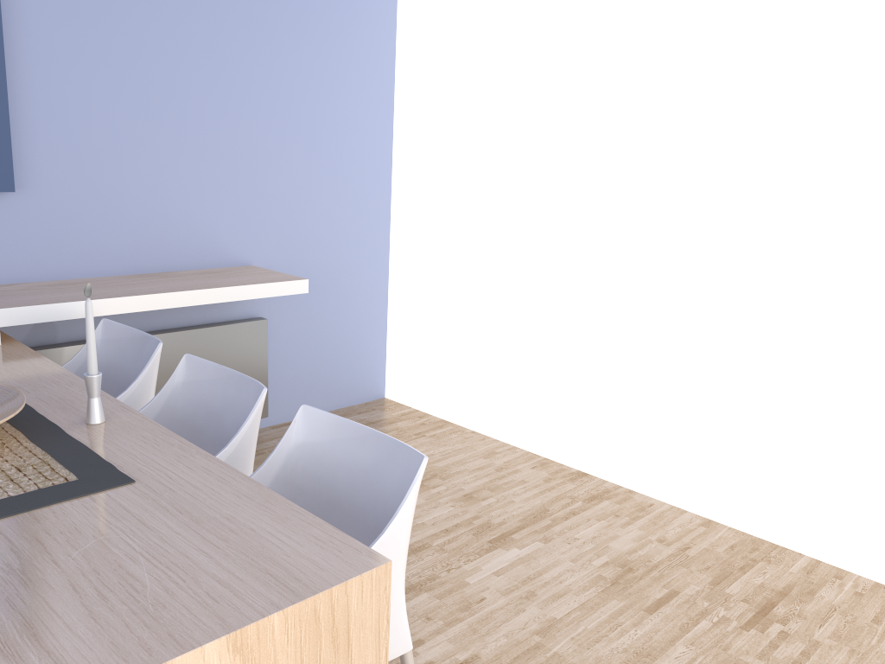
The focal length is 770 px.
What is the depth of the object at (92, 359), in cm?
185.6
